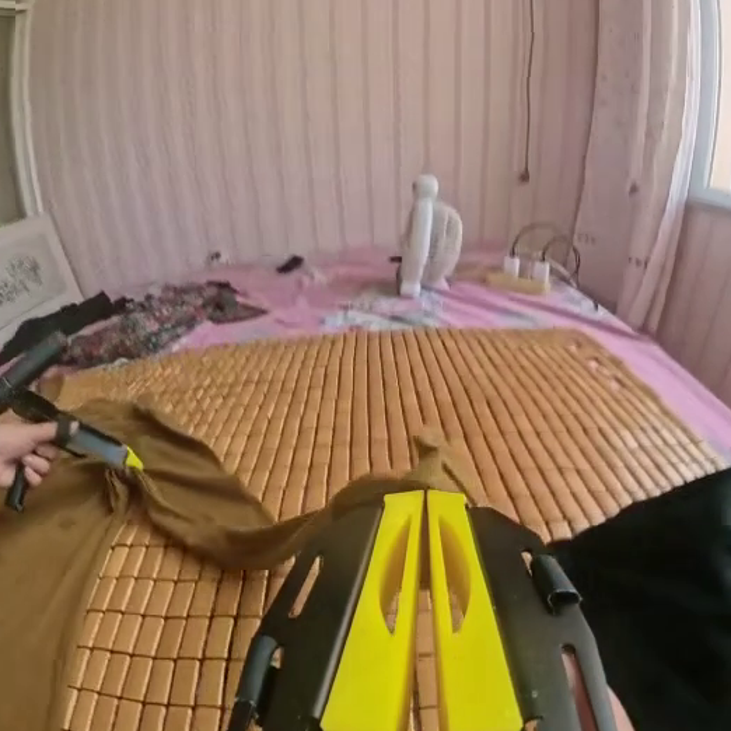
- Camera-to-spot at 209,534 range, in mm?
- 416 millimetres
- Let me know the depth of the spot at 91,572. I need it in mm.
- 374 millimetres
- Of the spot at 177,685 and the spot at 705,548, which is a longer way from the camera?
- the spot at 177,685
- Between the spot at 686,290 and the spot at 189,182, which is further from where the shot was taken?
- the spot at 189,182
